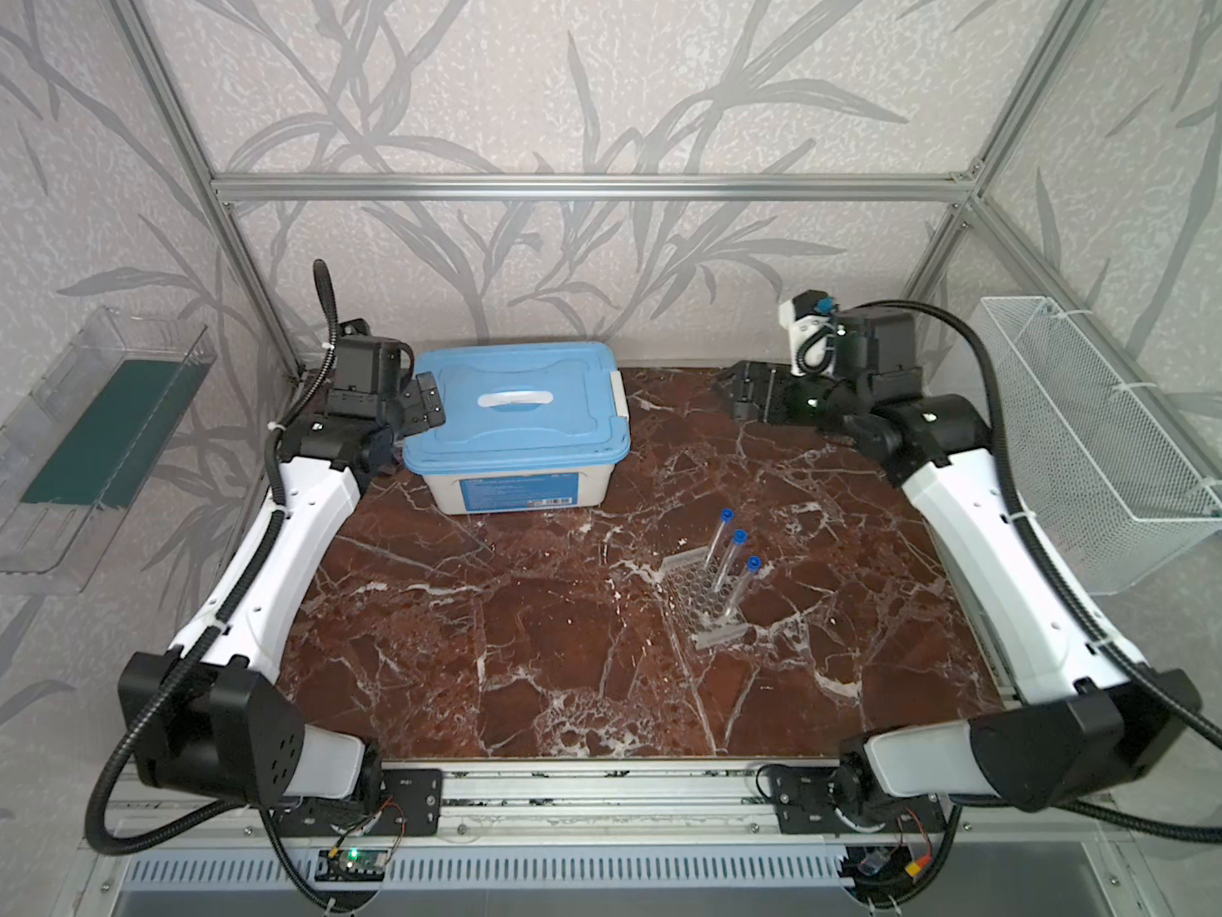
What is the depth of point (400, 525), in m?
1.011
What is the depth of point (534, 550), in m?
0.981
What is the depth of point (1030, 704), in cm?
43.5
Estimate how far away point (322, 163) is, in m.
0.955
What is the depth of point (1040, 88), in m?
0.840
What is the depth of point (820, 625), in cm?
90.3
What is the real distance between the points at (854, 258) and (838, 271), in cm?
3.5
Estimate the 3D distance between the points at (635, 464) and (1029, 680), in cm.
69.7
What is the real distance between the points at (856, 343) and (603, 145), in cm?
55.3
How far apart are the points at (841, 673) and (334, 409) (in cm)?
76.1
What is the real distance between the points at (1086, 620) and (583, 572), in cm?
63.2
